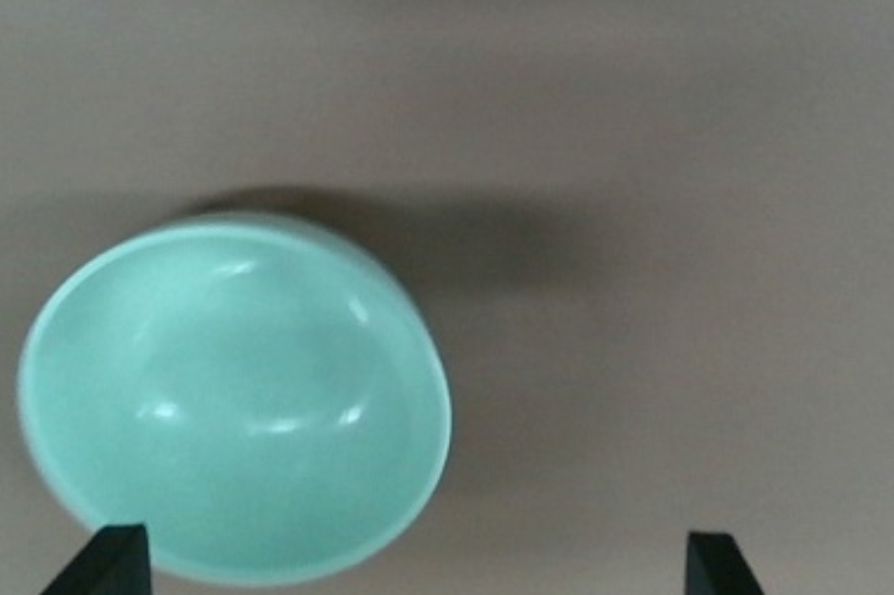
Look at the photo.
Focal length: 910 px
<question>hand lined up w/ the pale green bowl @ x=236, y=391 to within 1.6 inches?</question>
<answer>No.</answer>
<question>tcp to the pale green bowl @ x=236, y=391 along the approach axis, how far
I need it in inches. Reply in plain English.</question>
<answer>The remaining forward travel before the fingers are even with the pale green bowl @ x=236, y=391 is 6.7 inches.</answer>
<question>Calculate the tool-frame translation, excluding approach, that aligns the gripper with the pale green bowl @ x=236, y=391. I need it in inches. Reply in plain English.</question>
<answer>Aligning the claw with the pale green bowl @ x=236, y=391 in the end effector's frame takes 3.1 inches to the left and 0.9 inches down.</answer>
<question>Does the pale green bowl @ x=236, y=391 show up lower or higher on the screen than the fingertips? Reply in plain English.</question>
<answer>The pale green bowl @ x=236, y=391 is higher in the photo.</answer>
